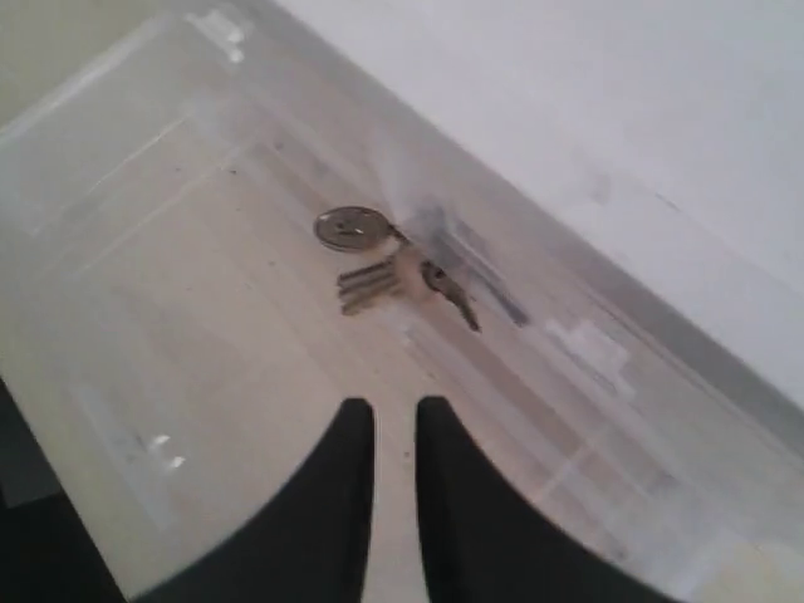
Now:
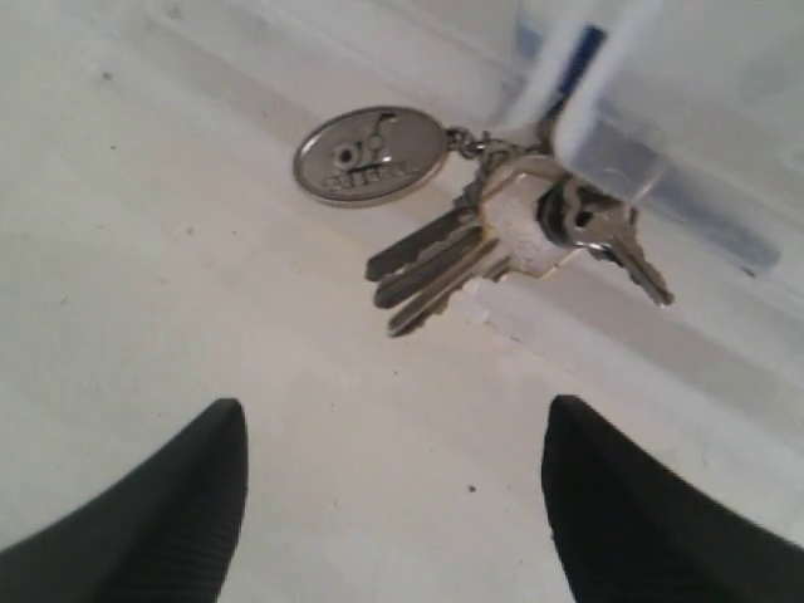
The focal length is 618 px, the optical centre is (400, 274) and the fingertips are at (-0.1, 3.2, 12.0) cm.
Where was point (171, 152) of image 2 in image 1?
[263, 217]
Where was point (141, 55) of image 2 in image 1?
[256, 165]
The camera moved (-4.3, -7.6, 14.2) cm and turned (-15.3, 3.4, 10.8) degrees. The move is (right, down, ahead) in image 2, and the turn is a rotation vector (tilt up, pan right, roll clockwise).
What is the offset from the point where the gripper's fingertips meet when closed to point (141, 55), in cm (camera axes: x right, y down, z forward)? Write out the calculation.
In image 1: (256, 165)
Lens distortion: small
Without the rotation = (256, 165) rotated by (15.3, -3.4, -10.8) degrees = (167, 16)
Disparity in y = 16 - 55 = -39 px
Pixels from centre = 16 - 274 = -258 px
Depth = (focal length · move down - pixels from centre · move ahead) / disparity = (618 · (-7.6) - (-258) · 14.2) / (-39) = (-4696.8 - (-3663.6)) / (-39) = -1033.2 / (-39) = 26.5 cm
Right of the camera ≈ -11.0 cm
Down from the camera ≈ -9.2 cm
From the fingertips = (right, down, depth) - fingertips = (-11.0, -9.2, 26.5) - (-0.1, 3.2, 12.0) = (-10.9, -12.4, 14.5) cm
Would closing now pinch that exact spot? no
